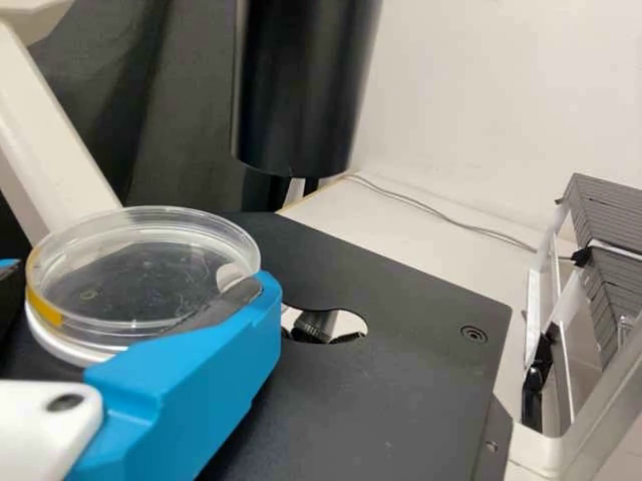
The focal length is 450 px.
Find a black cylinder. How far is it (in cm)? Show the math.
Location: (302, 55)
Edge pixels: (235, 84), (363, 89)
Size in the image = sqrt((363 - 235)**2 + (89 - 84)**2) = 128 px
Actual size ~ 4.4 cm
Distance from the camera = focal length * actual size / size in the image = 450 * 4.4 / 128 = 15.5 cm
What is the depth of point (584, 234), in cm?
39.8
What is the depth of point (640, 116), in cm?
67.5
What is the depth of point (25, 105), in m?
0.234
